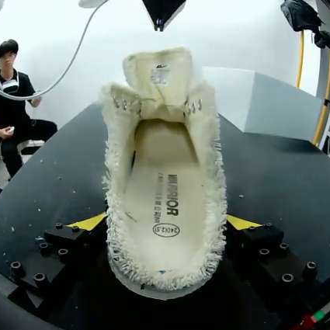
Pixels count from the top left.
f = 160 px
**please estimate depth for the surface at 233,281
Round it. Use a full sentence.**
From where the picture was taken, the surface at 233,281 is about 0.09 m away.

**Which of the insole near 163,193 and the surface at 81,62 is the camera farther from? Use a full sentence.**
Comparing the insole near 163,193 with the surface at 81,62, the object at greater depth is the surface at 81,62.

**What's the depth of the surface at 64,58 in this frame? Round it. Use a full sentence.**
The distance from the camera to the surface at 64,58 is 1.10 m.

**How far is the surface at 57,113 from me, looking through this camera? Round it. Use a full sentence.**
The surface at 57,113 sits 1.41 m from the camera.

